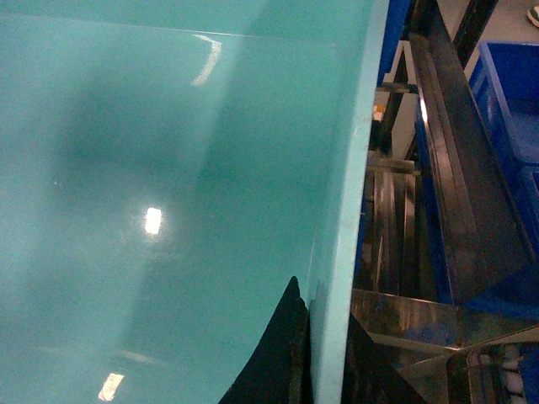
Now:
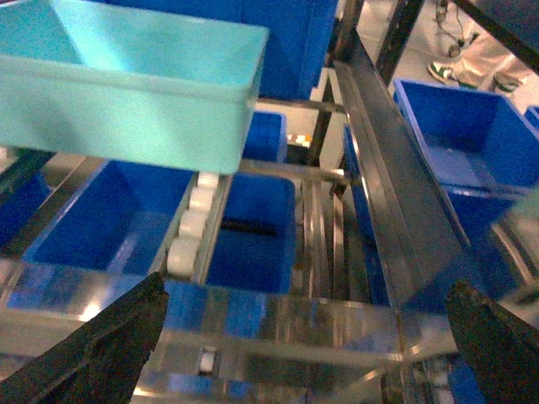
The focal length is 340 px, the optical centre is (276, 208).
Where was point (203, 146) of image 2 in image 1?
hidden
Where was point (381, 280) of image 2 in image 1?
[447, 274]
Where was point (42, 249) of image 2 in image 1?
hidden
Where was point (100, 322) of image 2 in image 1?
on the gripper
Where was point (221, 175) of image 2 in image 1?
hidden
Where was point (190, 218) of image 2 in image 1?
hidden
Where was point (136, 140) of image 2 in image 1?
hidden
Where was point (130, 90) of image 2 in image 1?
hidden
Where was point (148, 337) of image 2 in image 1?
on the gripper
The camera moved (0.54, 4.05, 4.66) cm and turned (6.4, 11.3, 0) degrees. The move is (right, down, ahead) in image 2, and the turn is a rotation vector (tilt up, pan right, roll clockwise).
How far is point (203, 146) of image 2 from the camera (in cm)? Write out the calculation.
In image 1: hidden, so can't triangulate
Estimated depth: about 33.4 cm
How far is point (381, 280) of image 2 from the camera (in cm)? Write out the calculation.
In image 1: (447, 274)
Lens distortion: small
Without the rotation = (447, 274) rotated by (-6.4, -11.3, 0) degrees = (373, 308)
Disparity in y = 308 - 280 = 28 px
Pixels from centre = 308 - 208 = 100 px
Depth = (focal length * move down - pixels from centre * move ahead) / disparity = (340 * 4.05 - 100 * 4.66) / 28 = (1377 - 466) / 28 = 911 / 28 = 32.5 cm
